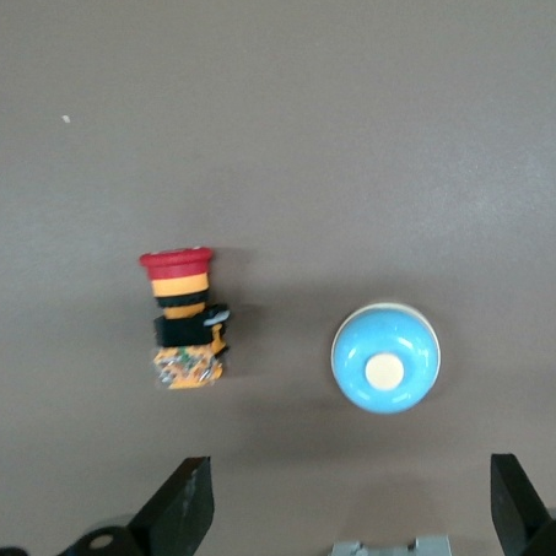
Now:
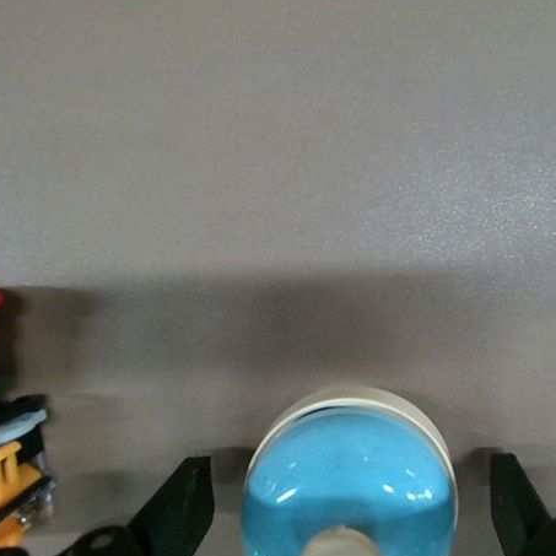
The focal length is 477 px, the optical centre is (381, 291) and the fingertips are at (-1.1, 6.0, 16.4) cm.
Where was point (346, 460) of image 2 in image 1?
[385, 328]
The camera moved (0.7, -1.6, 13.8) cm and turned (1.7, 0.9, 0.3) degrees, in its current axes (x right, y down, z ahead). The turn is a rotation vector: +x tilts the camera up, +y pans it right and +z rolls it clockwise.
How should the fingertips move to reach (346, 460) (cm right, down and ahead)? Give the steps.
Match in image 1: (385, 328)
Lens distortion: small
Corrected for the turn = (385, 328) rotated by (-1.7, -0.9, -0.3) degrees = (378, 342)
Parallax in y = 342 - 460 = -118 px
Pixels from centre = 342 - 291 = 51 px
Depth = (focal length * move down - pixels from centre * move ahead) / parallax = (477 * (-1.6) - 51 * 13.8) / (-118) = (-763.2 - 703.8) / (-118) = -1467 / (-118) = 12.4 cm
Right of the camera = (x - centre x) * depth / focal length = (346 - 381) * 12.4 / 477 = -0.9 cm
Down from the camera = (y - centre y) * depth / focal length = (460 - 291) * 12.4 / 477 = 4.4 cm
Offset = (right, down, depth) - fingertips = (-0.9, 4.4, 12.4) - (-1.1, 6.0, 16.4) = (0.2, -1.6, -4.0) cm
If I closed now, would that point be between the fingertips? no
